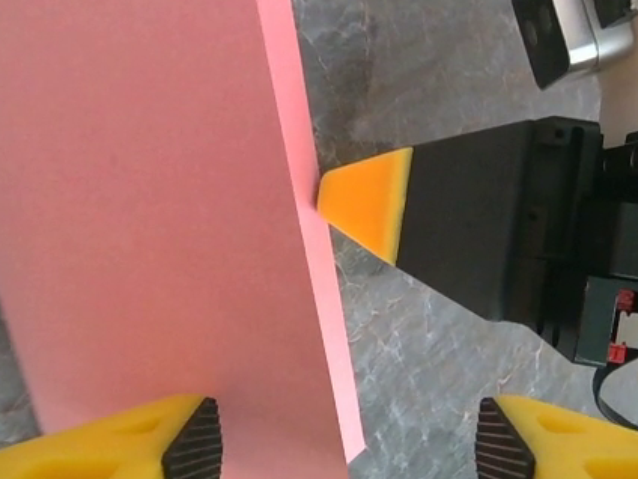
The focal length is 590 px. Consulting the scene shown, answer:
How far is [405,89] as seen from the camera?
0.234 meters

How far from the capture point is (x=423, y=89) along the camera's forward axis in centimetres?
24.2

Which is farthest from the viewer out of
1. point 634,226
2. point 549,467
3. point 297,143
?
point 297,143

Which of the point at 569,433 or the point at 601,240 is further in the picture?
the point at 601,240

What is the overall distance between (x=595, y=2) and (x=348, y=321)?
0.136 meters

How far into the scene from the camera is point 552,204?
170 millimetres

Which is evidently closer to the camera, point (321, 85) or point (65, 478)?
point (65, 478)

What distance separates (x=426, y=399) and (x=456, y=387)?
2.5 centimetres

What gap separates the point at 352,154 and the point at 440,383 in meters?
0.122

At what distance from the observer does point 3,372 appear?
139 millimetres

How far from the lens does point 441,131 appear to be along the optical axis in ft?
0.836

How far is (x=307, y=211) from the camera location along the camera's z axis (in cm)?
20.0

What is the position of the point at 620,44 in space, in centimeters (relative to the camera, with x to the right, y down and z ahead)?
(9.2, -6.0, 17.3)

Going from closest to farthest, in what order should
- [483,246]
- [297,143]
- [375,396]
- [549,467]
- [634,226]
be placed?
[549,467]
[634,226]
[483,246]
[297,143]
[375,396]

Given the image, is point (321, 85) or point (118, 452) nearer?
point (118, 452)

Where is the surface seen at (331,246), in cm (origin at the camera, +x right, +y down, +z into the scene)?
(0.5, 0.2, 21.3)

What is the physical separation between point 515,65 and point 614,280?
17.9 cm

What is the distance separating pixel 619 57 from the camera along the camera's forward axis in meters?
0.177

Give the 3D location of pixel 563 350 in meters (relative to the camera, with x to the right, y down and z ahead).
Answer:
(0.066, 0.030, 0.160)

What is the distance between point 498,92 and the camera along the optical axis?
0.288 meters

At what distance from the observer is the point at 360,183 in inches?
7.26
